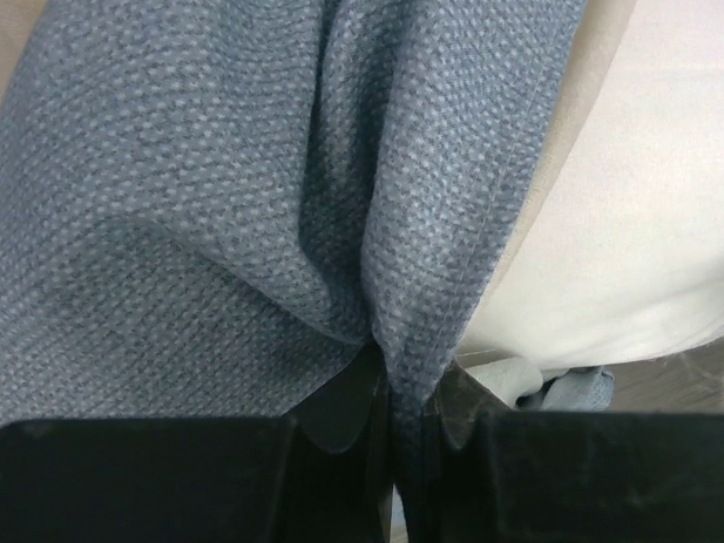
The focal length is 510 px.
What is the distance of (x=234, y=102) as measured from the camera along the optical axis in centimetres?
10.9

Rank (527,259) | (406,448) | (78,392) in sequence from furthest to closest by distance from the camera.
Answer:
1. (527,259)
2. (78,392)
3. (406,448)

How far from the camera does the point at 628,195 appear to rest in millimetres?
173

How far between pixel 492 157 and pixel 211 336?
0.08 metres

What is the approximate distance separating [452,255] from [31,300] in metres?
0.09

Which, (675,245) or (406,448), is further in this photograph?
(675,245)

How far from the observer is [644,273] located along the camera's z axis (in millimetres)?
186

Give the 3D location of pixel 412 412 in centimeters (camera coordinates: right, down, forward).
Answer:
(1.1, 2.9, 10.4)

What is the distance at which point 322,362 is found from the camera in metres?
0.14

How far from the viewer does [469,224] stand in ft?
0.35

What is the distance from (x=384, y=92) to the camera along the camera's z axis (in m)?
0.12

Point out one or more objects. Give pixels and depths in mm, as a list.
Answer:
- pillowcase (187, 187): 107 mm

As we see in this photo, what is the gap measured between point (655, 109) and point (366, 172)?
0.375 feet

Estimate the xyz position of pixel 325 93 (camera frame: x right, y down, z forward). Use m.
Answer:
(-0.008, -0.042, 0.120)

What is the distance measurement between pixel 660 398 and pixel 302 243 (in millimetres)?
421

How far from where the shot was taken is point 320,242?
125 millimetres

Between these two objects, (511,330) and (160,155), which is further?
(511,330)

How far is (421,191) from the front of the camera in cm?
10.5
